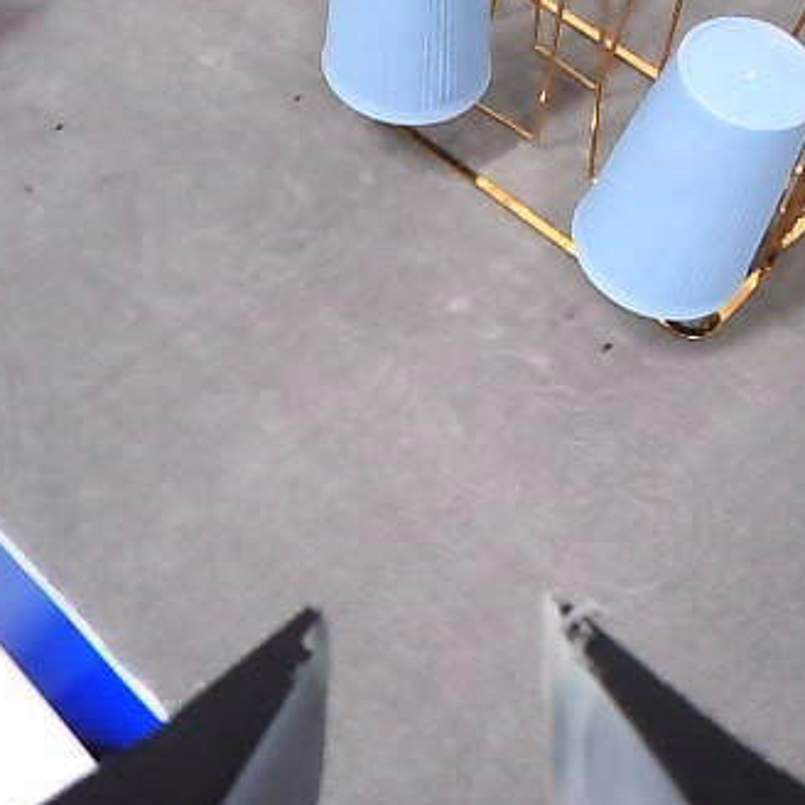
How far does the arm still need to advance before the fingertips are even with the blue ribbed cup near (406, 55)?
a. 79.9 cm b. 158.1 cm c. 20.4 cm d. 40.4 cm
d. 40.4 cm

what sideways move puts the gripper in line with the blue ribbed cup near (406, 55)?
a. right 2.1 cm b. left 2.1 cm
b. left 2.1 cm

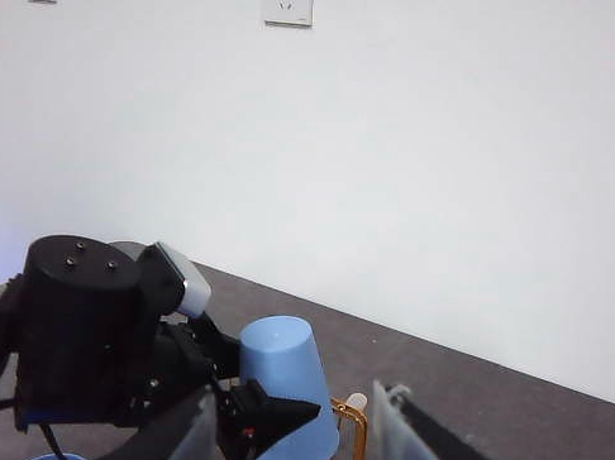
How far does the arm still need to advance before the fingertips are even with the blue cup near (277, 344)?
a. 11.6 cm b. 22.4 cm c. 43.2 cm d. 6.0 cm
b. 22.4 cm

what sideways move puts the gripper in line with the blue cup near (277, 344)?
left 1.8 cm

